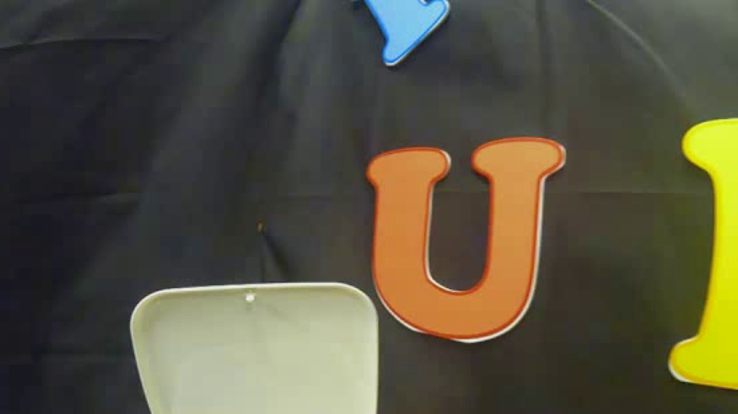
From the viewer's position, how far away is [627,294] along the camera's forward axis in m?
0.393

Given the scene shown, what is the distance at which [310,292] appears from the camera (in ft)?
0.987

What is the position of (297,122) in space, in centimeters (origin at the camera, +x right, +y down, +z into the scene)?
(-15.5, -21.1, 90.8)

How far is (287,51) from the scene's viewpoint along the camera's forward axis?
3.246 feet

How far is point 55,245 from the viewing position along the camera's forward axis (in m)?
0.802

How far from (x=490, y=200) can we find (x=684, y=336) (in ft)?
0.976

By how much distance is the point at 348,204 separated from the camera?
2.456 ft

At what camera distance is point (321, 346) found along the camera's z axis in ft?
1.016

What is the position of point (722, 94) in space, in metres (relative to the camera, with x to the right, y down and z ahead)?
(0.363, -0.169, 0.336)

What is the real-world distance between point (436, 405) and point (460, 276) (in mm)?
220

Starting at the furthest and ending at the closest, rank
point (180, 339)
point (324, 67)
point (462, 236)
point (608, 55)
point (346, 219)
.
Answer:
point (324, 67), point (346, 219), point (462, 236), point (608, 55), point (180, 339)

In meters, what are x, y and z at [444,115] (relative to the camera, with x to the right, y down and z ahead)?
(0.105, -0.154, 0.611)

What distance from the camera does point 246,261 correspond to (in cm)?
89.2

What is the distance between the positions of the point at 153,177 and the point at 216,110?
216 millimetres

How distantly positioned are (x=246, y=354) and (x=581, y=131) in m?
0.433

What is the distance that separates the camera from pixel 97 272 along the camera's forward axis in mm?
854

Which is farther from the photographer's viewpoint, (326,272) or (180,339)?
(326,272)

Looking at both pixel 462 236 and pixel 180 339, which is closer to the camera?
pixel 180 339

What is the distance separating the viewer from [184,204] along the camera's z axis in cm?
88.3

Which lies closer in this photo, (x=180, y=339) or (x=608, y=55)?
(x=180, y=339)

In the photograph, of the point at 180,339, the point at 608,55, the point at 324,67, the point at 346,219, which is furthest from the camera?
the point at 324,67

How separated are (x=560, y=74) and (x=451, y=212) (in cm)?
25.4

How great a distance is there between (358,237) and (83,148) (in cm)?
71.8
